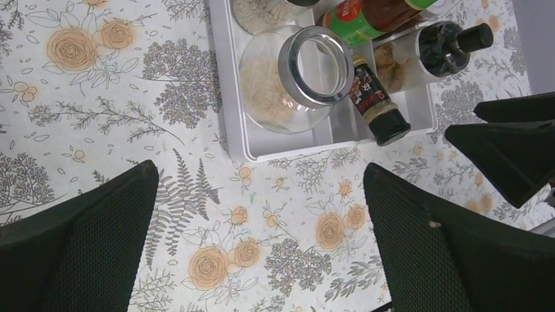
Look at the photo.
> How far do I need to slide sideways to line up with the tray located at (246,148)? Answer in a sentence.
Laterally, the tray located at (246,148) lies away from the gripper tips by 0.017 metres left.
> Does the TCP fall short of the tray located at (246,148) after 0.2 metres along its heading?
no
